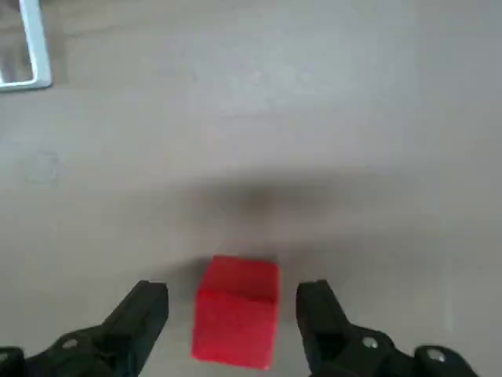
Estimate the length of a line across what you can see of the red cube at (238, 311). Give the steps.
True size ≈ 4.6 cm
Opposite edges: (194, 306), (278, 317)
Size in the image = √((278 − 194)² + (317 − 306)²) = 85 px
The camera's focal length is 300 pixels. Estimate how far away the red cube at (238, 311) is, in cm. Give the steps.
Distance = focal length × true size / size in the image = 300 × 4.6 / 85 = 16.2 cm
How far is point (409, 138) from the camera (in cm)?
19.8
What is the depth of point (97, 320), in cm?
23.6
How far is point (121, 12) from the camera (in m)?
0.196
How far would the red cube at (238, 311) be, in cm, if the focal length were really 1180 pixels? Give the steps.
Distance = focal length × true size / size in the image = 1180 × 4.6 / 85 = 63.9 cm
